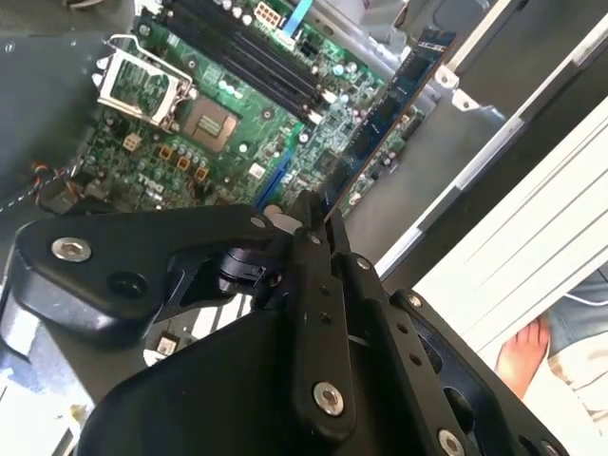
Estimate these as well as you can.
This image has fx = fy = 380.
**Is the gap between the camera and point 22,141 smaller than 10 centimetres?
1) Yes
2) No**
2

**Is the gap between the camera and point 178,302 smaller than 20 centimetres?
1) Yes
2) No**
1

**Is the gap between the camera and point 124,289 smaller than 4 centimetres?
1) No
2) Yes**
1

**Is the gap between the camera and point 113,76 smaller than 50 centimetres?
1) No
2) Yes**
2

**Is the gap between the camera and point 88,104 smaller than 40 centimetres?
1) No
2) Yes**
2

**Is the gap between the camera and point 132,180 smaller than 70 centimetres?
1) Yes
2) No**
1

